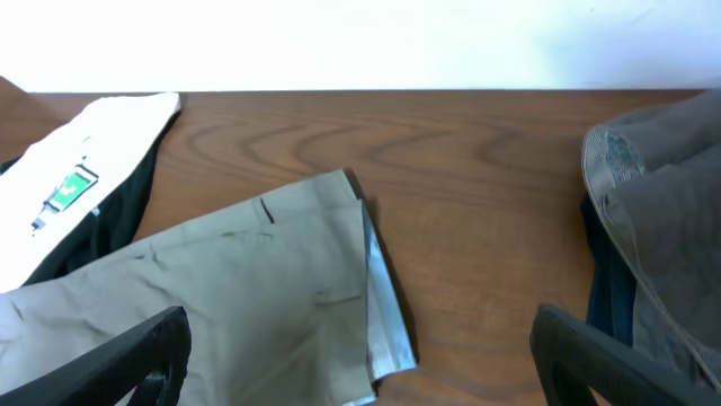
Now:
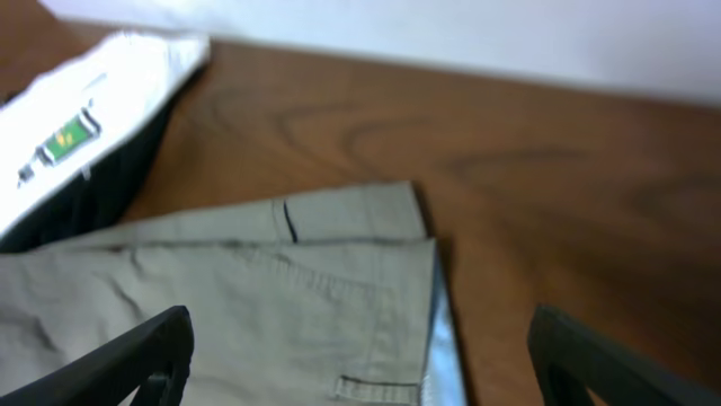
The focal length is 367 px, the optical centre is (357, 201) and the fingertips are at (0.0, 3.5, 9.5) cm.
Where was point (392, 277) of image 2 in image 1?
[338, 228]
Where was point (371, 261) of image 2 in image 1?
[323, 221]
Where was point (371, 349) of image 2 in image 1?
[332, 272]
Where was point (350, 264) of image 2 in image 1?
[311, 226]
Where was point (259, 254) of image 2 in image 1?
[249, 235]
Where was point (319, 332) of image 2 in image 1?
[298, 272]
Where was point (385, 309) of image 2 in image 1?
[337, 248]
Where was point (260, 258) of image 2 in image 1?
[250, 237]
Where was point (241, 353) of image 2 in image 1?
[248, 299]
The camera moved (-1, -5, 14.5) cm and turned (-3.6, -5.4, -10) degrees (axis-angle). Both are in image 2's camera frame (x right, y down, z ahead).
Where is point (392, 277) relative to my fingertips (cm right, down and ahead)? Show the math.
Same point in image 1: (338, 228)
Lens distortion: small
With the camera's turn undone = (338, 228) rotated by (3.6, 5.4, 10) degrees = (370, 204)
Parallax in y = 204 − 277 = -73 px
Pixels from centre = 204 − 201 = 3 px
Depth = (focal length × move down − pixels from centre × move ahead) ÷ parallax = (367 × (-5) − 3 × 14.5) ÷ (-73) = (-1835 − 43.5) ÷ (-73) = -1878.5 ÷ (-73) = 25.7 cm
Right of the camera = (x − centre x) × depth ÷ focal length = (392 − 357) × 25.7 ÷ 367 = 2.5 cm
Down from the camera = (y − centre y) × depth ÷ focal length = (277 − 201) × 25.7 ÷ 367 = 5.3 cm
Offset = (right, down, depth) − fingertips = (2.5, 5.3, 25.7) − (0.0, 3.5, 9.5) = (2.5, 1.8, 16.2) cm
Would the fingertips close on that exact spot? no
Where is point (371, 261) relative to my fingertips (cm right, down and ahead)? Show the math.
Same point in image 1: (323, 221)
Lens distortion: small
With the camera's turn undone = (323, 221) rotated by (3.6, 5.4, 10) degrees = (357, 195)
Parallax in y = 195 − 261 = -66 px
Pixels from centre = 195 − 201 = -6 px
Depth = (focal length × move down − pixels from centre × move ahead) ÷ parallax = (367 × (-5) − (-6) × 14.5) ÷ (-66) = (-1835 − (-87)) ÷ (-66) = -1748 ÷ (-66) = 26.5 cm
Right of the camera = (x − centre x) × depth ÷ focal length = (371 − 357) × 26.5 ÷ 367 = 1.0 cm
Down from the camera = (y − centre y) × depth ÷ focal length = (261 − 201) × 26.5 ÷ 367 = 4.3 cm
Offset = (right, down, depth) − fingertips = (1.0, 4.3, 26.5) − (0.0, 3.5, 9.5) = (1.0, 0.8, 17.0) cm
Would the fingertips close on that exact spot? no
